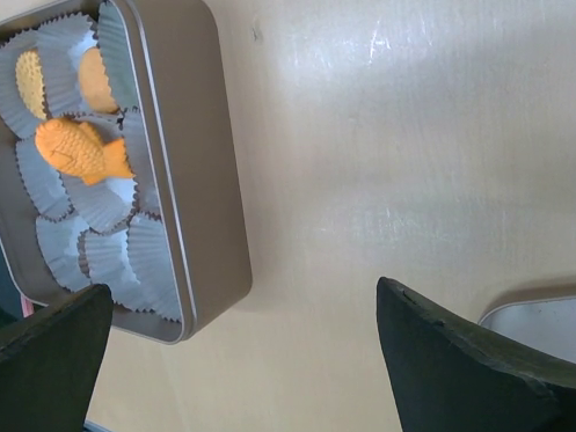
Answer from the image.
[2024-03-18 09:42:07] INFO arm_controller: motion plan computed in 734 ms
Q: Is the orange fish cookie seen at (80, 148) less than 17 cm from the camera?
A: No
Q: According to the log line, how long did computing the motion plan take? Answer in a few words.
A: 734 ms
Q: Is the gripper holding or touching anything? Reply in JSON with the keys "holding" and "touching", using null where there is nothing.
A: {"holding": null, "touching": null}
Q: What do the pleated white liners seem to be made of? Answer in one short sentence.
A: They seem to be made of thin paper.
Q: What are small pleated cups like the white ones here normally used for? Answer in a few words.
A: Holding and separating baked treats
